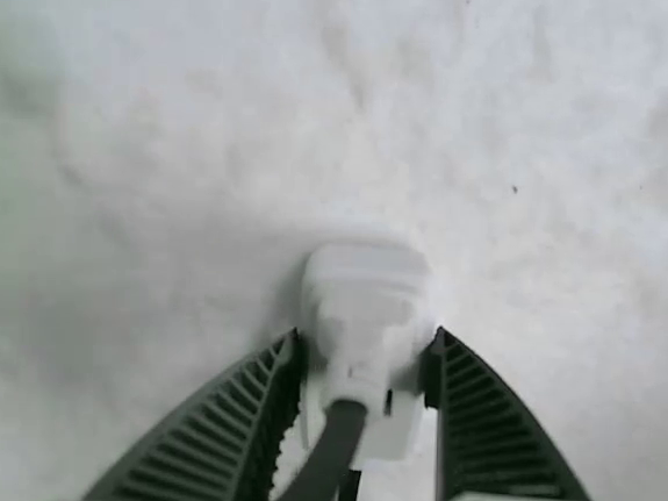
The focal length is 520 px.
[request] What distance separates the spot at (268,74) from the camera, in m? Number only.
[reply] 0.114
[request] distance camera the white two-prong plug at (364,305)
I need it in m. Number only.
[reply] 0.109
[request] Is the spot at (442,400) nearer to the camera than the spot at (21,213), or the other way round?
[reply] spot at (442,400)
